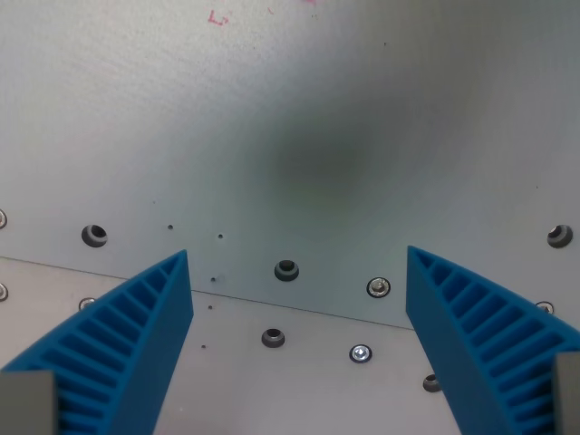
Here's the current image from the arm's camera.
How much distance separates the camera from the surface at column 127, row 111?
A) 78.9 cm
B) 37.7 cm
B
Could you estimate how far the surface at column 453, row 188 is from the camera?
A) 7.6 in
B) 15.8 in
B
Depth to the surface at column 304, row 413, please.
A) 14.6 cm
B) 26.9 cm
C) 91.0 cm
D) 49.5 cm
D
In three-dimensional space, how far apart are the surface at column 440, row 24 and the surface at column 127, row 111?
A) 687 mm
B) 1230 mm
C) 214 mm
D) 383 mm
C
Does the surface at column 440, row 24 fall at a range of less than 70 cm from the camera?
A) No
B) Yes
B
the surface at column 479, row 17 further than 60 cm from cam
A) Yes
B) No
B
